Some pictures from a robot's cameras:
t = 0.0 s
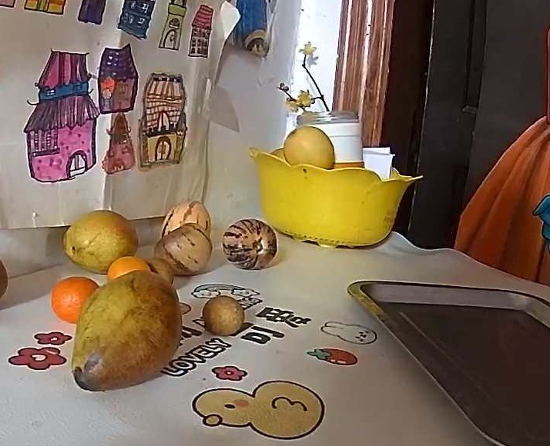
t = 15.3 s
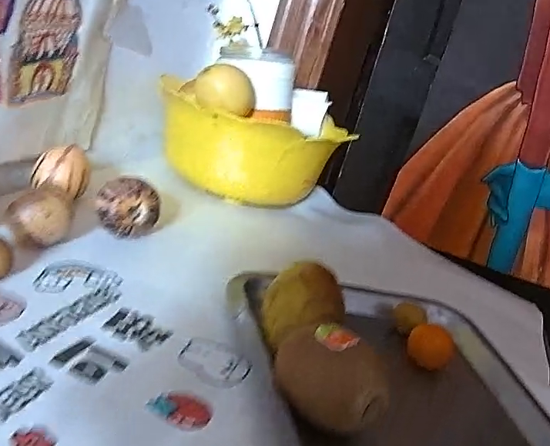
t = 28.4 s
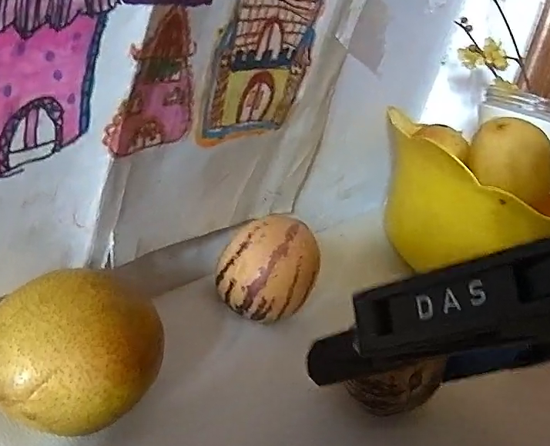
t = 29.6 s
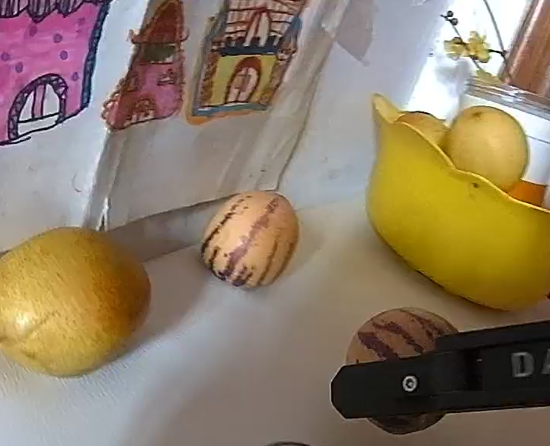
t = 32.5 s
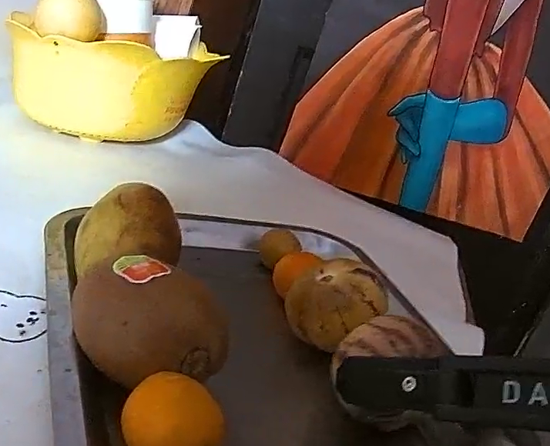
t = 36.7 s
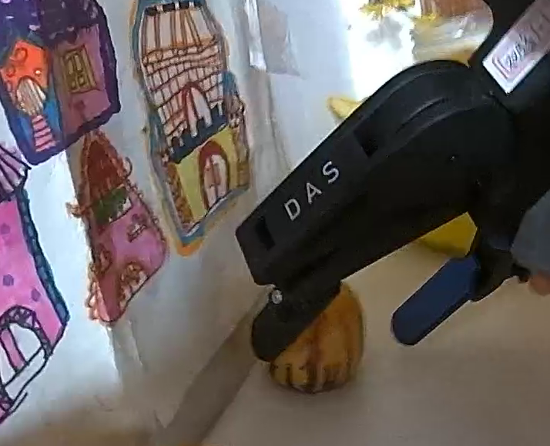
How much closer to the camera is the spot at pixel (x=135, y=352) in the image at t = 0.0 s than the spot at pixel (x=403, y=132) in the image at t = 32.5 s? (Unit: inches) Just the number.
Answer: 27.8
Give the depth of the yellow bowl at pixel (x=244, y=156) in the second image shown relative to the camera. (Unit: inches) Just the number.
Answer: 21.4
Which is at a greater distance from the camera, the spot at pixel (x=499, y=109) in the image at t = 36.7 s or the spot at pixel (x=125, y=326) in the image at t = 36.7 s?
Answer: spot at pixel (x=125, y=326) in the image at t = 36.7 s
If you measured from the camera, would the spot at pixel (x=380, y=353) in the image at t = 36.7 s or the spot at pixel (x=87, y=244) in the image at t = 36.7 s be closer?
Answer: spot at pixel (x=87, y=244) in the image at t = 36.7 s
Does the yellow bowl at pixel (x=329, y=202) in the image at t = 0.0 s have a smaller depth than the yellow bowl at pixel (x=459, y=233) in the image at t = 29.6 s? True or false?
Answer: false
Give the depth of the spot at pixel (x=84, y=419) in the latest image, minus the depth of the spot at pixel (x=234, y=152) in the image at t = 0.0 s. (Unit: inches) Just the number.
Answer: -22.7
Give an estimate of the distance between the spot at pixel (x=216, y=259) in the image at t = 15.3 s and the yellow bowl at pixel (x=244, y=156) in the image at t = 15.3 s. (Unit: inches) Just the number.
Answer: 5.3
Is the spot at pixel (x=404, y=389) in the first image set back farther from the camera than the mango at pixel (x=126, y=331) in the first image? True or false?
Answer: true
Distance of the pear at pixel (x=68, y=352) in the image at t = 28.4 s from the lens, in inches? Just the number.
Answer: 6.0
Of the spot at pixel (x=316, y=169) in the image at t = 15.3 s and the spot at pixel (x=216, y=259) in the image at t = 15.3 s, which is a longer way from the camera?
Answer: spot at pixel (x=316, y=169) in the image at t = 15.3 s
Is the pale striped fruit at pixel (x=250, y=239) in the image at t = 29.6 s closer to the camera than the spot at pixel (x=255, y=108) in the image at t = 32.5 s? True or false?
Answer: true
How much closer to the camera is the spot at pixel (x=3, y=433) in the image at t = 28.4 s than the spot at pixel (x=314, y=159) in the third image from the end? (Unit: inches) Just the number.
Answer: 10.4
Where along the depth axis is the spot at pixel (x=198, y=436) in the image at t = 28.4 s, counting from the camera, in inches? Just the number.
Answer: 7.6
